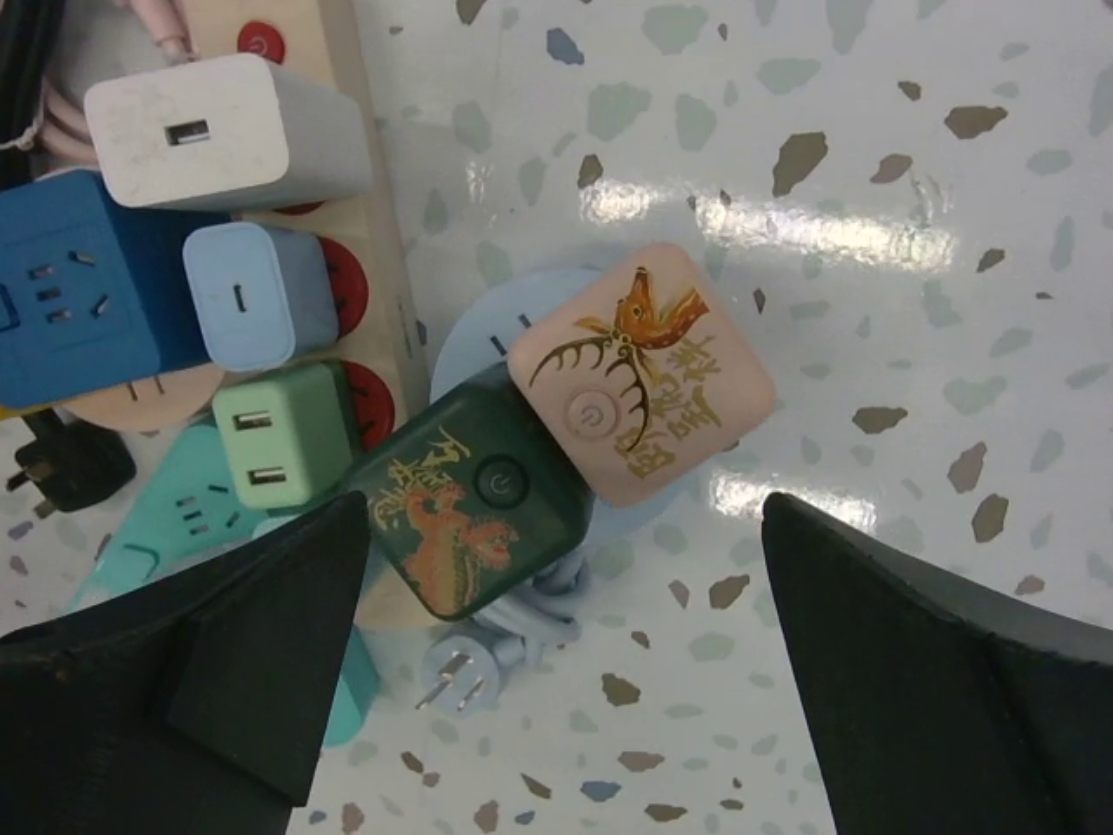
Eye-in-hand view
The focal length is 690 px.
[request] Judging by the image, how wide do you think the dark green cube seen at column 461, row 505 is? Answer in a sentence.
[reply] My estimate is 59 millimetres.
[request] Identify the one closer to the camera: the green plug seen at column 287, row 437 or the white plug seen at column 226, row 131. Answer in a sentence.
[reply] The closer one is the white plug.
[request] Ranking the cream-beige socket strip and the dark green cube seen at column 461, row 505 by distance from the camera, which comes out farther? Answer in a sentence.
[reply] The more distant is the cream-beige socket strip.
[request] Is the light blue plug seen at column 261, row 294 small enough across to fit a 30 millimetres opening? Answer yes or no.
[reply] no
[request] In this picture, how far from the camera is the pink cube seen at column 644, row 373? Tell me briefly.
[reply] Approximately 179 millimetres.
